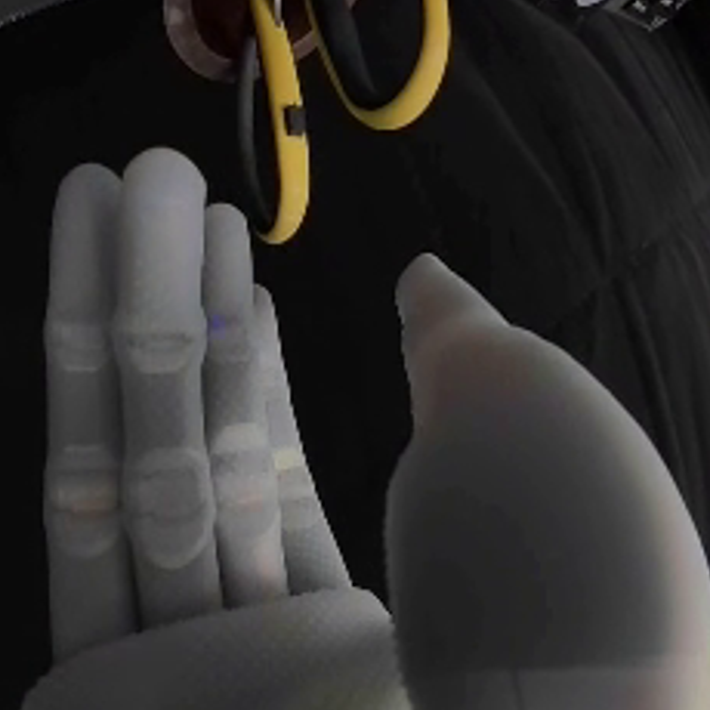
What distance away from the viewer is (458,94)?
717 millimetres

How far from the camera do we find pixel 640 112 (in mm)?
1085

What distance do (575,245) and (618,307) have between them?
0.165 meters

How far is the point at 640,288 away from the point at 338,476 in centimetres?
84.6

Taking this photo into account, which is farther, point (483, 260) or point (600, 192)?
point (600, 192)

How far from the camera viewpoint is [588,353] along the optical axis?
73.8cm

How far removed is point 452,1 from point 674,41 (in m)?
1.772

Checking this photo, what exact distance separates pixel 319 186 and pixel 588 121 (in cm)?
78.4

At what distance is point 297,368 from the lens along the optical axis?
0.499 m

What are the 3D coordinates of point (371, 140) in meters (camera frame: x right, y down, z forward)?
(0.025, -0.262, 0.606)

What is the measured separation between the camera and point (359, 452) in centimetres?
51.1

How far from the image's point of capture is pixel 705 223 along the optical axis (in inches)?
45.91

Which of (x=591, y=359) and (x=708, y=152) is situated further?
(x=708, y=152)

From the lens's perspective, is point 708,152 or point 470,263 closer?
point 470,263

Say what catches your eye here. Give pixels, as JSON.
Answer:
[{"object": "scissors", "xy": [347, 32]}]

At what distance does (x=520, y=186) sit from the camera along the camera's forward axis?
0.736 meters

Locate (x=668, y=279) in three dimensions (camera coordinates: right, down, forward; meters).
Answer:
(0.854, -0.178, 0.944)

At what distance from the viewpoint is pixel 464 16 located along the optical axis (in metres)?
0.780
